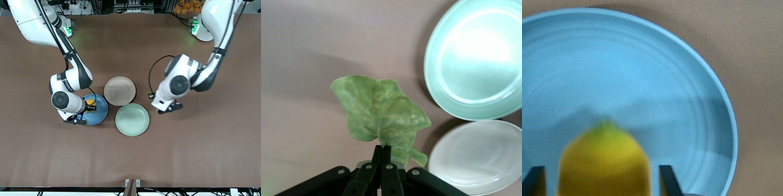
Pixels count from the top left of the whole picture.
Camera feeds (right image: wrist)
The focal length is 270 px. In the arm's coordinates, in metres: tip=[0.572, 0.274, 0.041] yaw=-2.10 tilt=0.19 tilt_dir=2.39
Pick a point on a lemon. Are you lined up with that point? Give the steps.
Lemon: pixel (604, 187)
Spot straight below the gripper: (602, 175)
Gap right in the picture ~ 0.003 m
Gap up in the picture ~ 0.009 m, ignoring height (the point only appears below the landing spot because of the viewpoint)
Picture right, in the arm's axes = (cos(yaw), sin(yaw)) = (cos(-2.10), sin(-2.10)) = (-0.505, -0.863)
Picture up, in the arm's axes = (-sin(yaw), cos(yaw)) = (0.863, -0.505)
Move = gap right * picture right + gap up * picture up = 0.003 * (-0.505, -0.863) + 0.009 * (0.863, -0.505) = (0.006, -0.007) m
Target = tip + move = (0.572, 0.274) + (0.006, -0.007) = (0.578, 0.267) m
Length of the move = sqrt(0.006**2 + (-0.007)**2) = 0.009 m
Lined up (within 0.02 m)? 0.009 < 0.02, so yes
